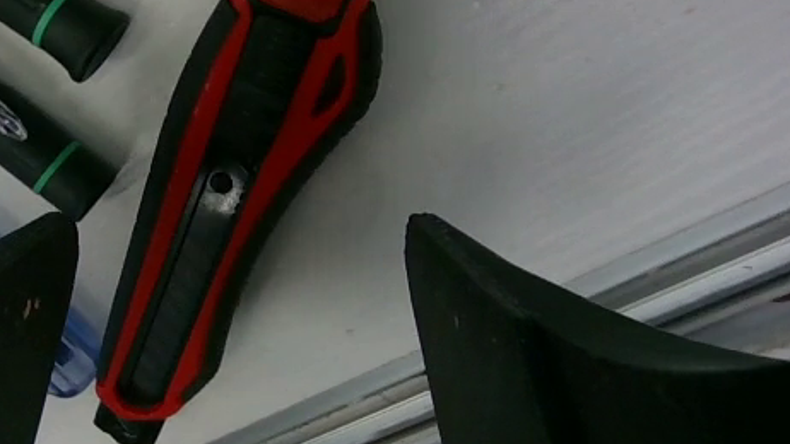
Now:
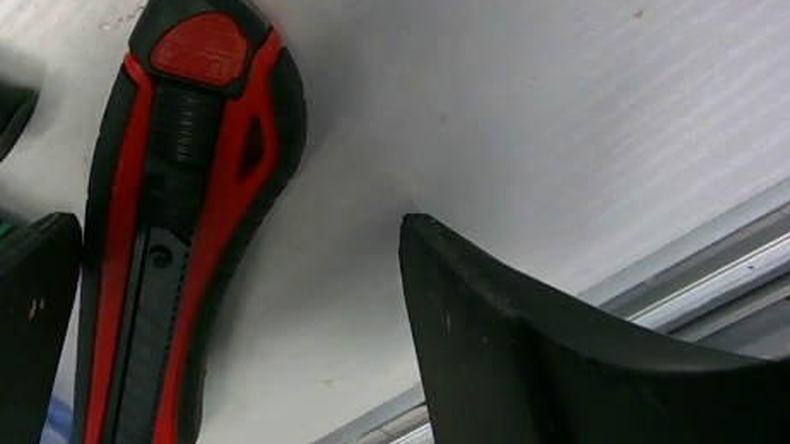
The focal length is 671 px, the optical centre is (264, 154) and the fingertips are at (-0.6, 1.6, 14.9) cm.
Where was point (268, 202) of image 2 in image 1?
[335, 139]
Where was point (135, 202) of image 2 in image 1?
[213, 125]
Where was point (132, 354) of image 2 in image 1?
[173, 278]
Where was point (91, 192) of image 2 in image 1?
[171, 110]
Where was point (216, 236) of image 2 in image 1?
[281, 166]
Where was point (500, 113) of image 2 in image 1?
[551, 87]
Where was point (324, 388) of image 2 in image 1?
[345, 336]
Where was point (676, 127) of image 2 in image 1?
[705, 119]
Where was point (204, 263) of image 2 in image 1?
[264, 192]
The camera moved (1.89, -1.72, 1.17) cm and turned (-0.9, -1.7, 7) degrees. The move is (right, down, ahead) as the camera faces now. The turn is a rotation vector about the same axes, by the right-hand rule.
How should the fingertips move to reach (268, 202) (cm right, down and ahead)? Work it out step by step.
Same point in image 1: (335, 139)
Lens distortion: small
Without the rotation = (335, 139) rotated by (0.9, 1.7, -7) degrees = (352, 119)
Shift in x = 352 - 268 = 84 px
Pixels from centre = 352 - 264 = 88 px
Depth = (focal length * move right - pixels from centre * move ahead) / shift = (671 * 1.89 - 88 * 1.17) / 84 = (1268.19 - 102.96) / 84 = 1165.23 / 84 = 13.9 cm
Right of the camera = (x - centre x) * depth / focal length = (268 - 264) * 13.9 / 671 = 0.1 cm
Down from the camera = (y - centre y) * depth / focal length = (202 - 154) * 13.9 / 671 = 1.0 cm
From the fingertips = (right, down, depth) - fingertips = (0.1, 1.0, 13.9) - (-0.6, 1.6, 14.9) = (0.7, -0.6, -1.0) cm
Between the fingers? maybe
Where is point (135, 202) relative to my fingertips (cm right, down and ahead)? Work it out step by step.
Same point in image 1: (213, 125)
Lens distortion: small
Without the rotation = (213, 125) rotated by (0.9, 1.7, -7) degrees = (229, 120)
Shift in x = 229 - 135 = 94 px
Pixels from centre = 229 - 264 = -35 px
Depth = (focal length * move right - pixels from centre * move ahead) / shift = (671 * 1.89 - (-35) * 1.17) / 94 = (1268.19 - (-40.95)) / 94 = 1309.14 / 94 = 13.9 cm
Right of the camera = (x - centre x) * depth / focal length = (135 - 264) * 13.9 / 671 = -2.7 cm
Down from the camera = (y - centre y) * depth / focal length = (202 - 154) * 13.9 / 671 = 1.0 cm
From the fingertips = (right, down, depth) - fingertips = (-2.7, 1.0, 13.9) - (-0.6, 1.6, 14.9) = (-2.1, -0.6, -1.0) cm
Between the fingers? maybe
